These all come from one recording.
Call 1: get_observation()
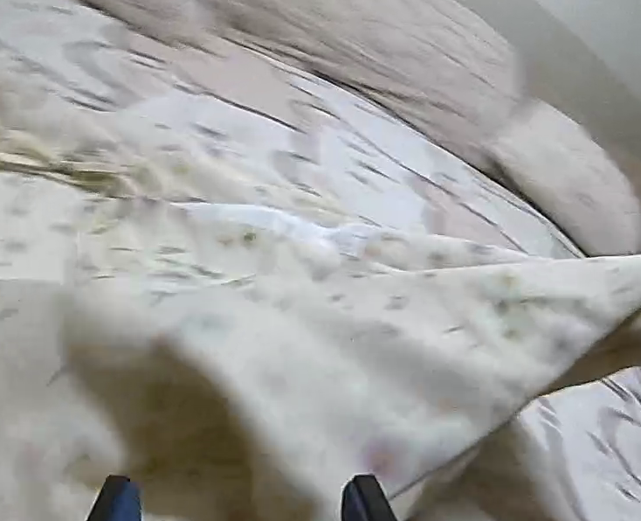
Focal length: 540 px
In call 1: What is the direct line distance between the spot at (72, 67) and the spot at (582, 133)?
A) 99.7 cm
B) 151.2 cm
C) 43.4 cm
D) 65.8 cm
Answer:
A) 99.7 cm
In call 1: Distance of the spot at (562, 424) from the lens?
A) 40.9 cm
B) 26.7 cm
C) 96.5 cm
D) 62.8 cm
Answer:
A) 40.9 cm
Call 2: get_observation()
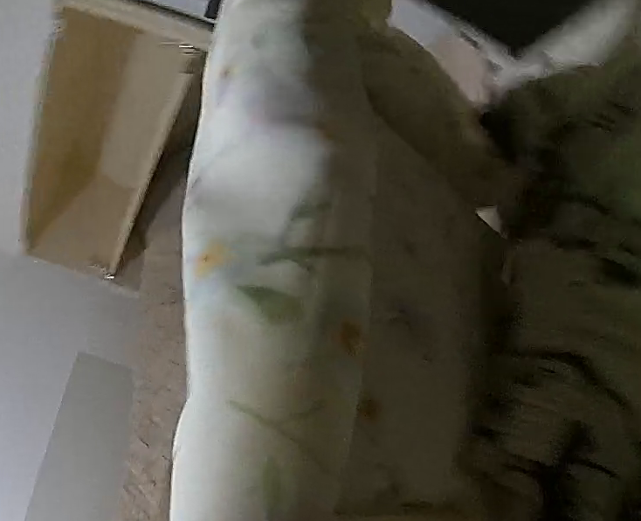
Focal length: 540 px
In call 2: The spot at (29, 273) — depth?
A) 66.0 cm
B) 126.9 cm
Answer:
B) 126.9 cm
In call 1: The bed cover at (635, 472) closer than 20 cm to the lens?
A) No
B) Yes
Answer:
A) No
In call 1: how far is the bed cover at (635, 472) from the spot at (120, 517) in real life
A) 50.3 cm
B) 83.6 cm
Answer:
A) 50.3 cm
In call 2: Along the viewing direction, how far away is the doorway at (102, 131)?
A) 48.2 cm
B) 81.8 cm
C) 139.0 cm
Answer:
C) 139.0 cm
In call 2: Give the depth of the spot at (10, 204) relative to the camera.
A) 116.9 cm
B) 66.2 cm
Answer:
A) 116.9 cm
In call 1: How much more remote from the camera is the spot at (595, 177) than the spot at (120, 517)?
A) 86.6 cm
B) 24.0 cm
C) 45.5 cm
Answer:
A) 86.6 cm
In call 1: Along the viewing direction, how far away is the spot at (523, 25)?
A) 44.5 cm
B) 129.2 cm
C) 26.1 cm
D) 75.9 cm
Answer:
B) 129.2 cm
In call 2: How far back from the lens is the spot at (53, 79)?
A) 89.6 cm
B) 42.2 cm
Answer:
A) 89.6 cm
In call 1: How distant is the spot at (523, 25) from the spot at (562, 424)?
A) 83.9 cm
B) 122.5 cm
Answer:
B) 122.5 cm
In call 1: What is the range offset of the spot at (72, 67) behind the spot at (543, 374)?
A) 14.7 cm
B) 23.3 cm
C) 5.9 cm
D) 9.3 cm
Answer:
B) 23.3 cm
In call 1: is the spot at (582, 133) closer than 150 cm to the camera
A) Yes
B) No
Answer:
A) Yes
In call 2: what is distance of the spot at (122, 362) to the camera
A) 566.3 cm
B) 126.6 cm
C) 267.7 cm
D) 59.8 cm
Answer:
B) 126.6 cm
